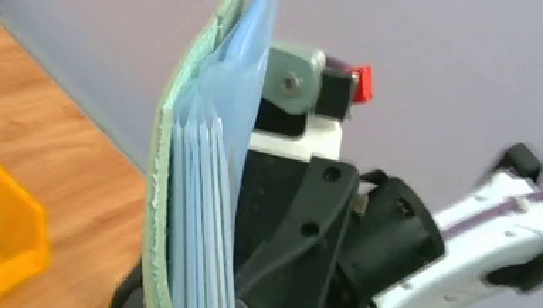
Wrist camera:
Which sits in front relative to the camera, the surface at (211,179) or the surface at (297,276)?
The surface at (211,179).
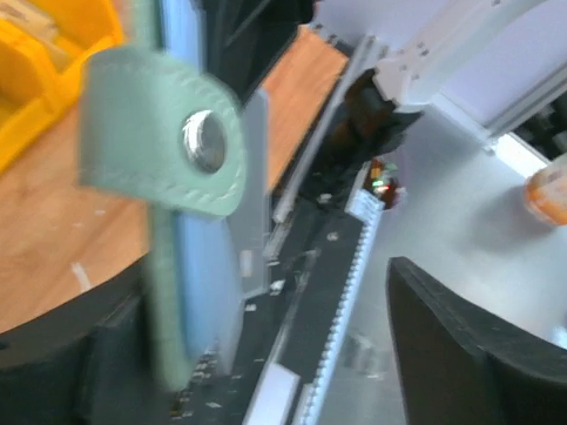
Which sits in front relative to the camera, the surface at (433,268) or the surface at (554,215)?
The surface at (433,268).
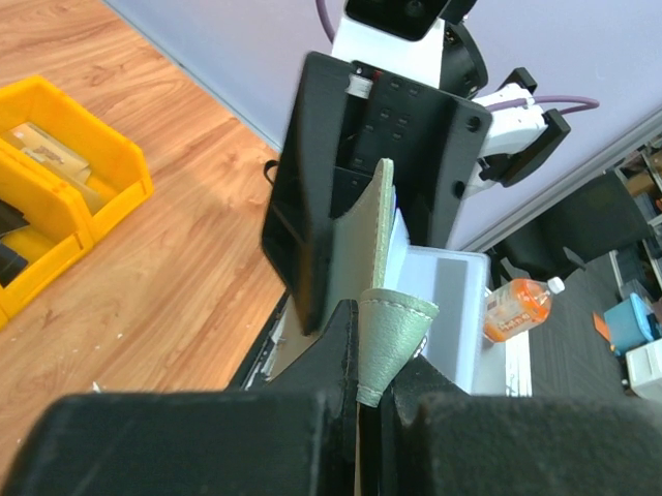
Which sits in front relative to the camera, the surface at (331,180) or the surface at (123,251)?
The surface at (331,180).
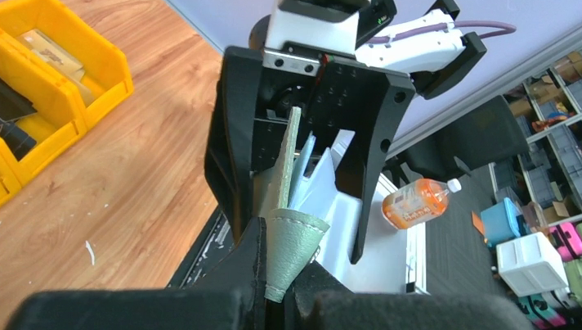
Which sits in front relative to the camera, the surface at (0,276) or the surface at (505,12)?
The surface at (0,276).
